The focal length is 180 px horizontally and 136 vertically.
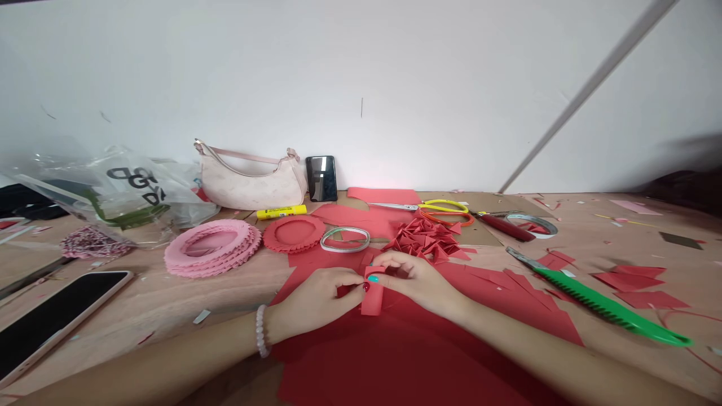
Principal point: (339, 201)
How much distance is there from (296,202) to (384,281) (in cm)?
29.8

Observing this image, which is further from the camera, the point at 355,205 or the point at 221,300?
the point at 355,205

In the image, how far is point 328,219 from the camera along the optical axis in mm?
421

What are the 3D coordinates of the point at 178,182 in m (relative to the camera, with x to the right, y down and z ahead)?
(-0.340, -0.054, 0.375)

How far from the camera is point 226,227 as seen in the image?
1.220 feet

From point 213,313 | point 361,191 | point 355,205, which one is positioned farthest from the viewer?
point 361,191

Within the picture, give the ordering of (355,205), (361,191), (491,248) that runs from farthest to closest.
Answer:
(361,191) > (355,205) > (491,248)

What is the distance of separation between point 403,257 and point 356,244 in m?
0.120

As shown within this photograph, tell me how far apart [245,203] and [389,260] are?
1.220 feet

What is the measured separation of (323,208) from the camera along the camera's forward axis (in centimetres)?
46.3

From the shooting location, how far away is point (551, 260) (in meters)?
0.306

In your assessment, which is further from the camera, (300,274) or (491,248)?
(491,248)

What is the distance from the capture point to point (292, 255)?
324 millimetres

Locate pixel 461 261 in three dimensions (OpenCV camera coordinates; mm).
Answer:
(209, 138, 304)

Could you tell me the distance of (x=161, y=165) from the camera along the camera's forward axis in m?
0.359

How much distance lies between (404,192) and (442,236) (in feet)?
0.737

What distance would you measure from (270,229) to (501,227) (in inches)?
19.02

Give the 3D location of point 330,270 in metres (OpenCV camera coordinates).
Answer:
(-0.012, 0.119, 0.229)

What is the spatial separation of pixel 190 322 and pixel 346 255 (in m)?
0.236

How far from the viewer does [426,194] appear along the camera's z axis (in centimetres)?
50.8

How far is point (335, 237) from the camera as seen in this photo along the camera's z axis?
365 mm

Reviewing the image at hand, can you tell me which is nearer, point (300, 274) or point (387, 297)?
point (387, 297)

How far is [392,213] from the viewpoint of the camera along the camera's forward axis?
1.385ft
